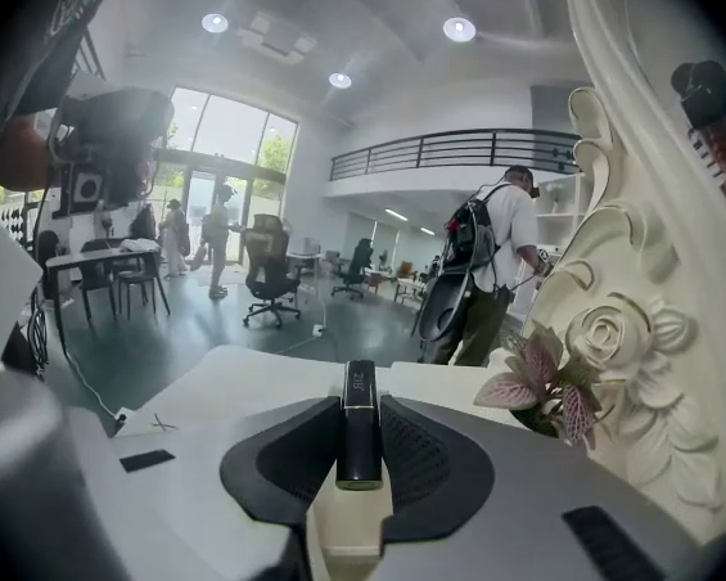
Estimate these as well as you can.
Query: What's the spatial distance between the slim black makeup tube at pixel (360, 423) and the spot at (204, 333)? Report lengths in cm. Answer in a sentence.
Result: That's roughly 214 centimeters.
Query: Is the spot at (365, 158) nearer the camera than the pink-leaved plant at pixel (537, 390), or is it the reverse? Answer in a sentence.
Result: The pink-leaved plant at pixel (537, 390) is closer.
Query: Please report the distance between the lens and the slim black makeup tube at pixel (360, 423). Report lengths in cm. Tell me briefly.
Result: About 9 centimeters from the camera.
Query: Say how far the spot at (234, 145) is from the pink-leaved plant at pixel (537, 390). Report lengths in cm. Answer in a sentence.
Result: I get 552 centimeters.
